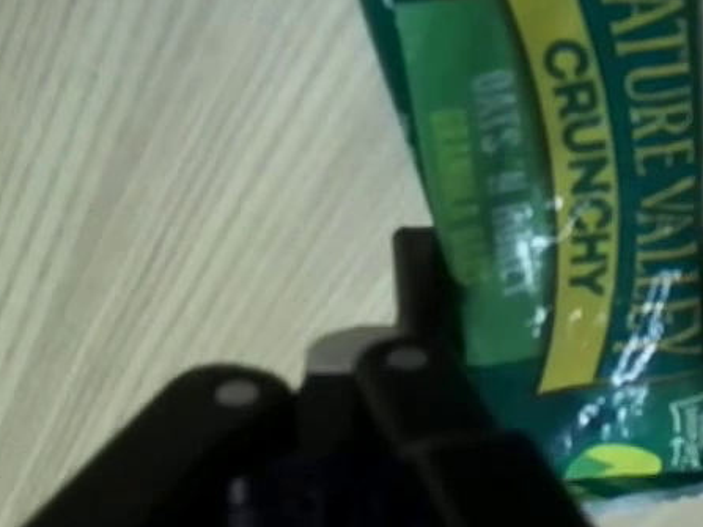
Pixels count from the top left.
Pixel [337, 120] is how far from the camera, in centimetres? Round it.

25cm

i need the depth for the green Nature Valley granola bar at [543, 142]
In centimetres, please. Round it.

15cm

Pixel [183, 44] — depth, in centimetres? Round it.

25cm

